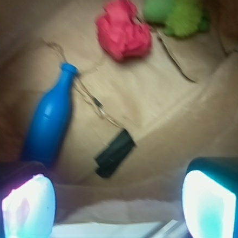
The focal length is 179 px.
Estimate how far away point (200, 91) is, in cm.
19.5
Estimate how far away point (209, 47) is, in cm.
19.6
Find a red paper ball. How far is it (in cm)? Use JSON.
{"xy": [123, 28], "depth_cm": 16.0}
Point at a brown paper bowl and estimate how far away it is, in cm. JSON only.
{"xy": [203, 119], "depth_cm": 17.6}
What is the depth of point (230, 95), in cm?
16.3
